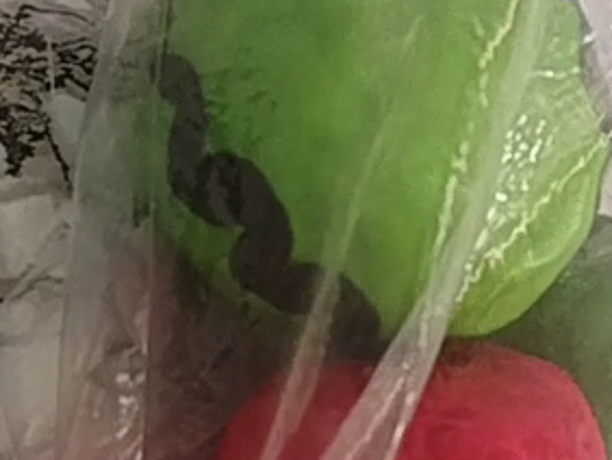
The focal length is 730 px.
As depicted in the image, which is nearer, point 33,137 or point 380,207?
point 380,207

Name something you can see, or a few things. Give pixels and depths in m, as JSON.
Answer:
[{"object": "light green ball", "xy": [385, 98], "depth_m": 0.089}]

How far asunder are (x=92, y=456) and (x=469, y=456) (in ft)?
0.19

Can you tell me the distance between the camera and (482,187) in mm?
92

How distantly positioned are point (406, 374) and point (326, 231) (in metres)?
0.02

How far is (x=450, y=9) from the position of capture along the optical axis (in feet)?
0.29

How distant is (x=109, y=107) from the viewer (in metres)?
0.13

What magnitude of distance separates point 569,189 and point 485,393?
0.03 meters

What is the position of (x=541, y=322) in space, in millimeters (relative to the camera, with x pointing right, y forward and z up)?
(35, 103, -13)

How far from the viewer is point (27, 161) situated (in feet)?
0.38

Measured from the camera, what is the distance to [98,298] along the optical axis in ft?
0.38

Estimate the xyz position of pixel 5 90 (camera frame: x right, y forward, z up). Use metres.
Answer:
(-0.050, 0.115, 0.025)

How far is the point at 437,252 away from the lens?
8.9cm

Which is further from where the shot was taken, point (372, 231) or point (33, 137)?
point (33, 137)

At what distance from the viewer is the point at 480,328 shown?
98 mm

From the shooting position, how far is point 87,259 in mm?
118

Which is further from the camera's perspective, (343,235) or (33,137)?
(33,137)

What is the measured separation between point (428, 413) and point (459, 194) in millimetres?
28
